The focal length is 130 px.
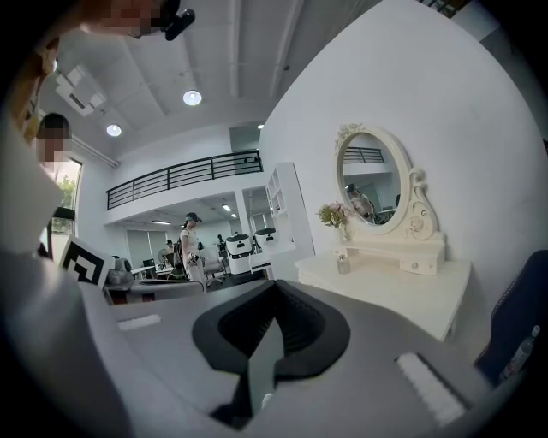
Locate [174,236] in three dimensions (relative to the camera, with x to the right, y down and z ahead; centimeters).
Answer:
(-460.9, 92.3, 495.3)

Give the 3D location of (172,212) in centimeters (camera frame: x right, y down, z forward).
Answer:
(-368.8, -13.2, 390.1)

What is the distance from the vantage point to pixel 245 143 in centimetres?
401.9

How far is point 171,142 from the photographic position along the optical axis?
3.320 meters

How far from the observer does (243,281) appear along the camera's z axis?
2.440 meters

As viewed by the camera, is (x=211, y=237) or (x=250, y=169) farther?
(x=211, y=237)

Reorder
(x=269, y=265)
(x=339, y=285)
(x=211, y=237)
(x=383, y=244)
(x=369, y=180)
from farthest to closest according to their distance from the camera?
(x=211, y=237)
(x=269, y=265)
(x=369, y=180)
(x=383, y=244)
(x=339, y=285)

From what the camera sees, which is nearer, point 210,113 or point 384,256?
point 384,256

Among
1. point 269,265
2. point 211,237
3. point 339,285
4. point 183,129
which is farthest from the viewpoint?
point 211,237

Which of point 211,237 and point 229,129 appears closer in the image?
point 229,129

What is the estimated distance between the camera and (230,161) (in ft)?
11.907

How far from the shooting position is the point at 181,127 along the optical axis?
314.1 cm

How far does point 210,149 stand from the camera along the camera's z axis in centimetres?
357.1

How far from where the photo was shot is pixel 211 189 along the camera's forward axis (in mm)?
3395

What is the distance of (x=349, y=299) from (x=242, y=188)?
367.2 centimetres

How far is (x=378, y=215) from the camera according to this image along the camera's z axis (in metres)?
0.642

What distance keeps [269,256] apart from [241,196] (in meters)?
2.410

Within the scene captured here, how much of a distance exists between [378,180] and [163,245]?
7.304 m

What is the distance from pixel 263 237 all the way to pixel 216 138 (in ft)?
11.687

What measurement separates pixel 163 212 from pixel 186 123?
10.121 ft

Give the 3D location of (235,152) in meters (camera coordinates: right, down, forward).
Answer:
(-1.241, -1.989, 3.698)

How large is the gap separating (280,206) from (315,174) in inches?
29.93

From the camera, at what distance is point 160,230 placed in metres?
4.815
